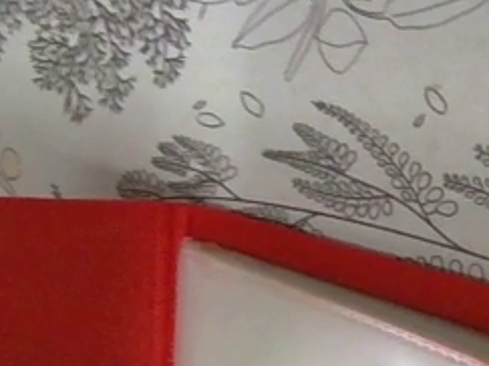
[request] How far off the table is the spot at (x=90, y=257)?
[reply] 18 millimeters
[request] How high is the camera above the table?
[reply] 107 millimeters
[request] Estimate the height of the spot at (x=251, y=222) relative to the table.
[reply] 0 millimeters
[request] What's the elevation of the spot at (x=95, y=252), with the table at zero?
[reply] 17 millimeters
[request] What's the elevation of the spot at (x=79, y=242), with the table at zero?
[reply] 19 millimeters
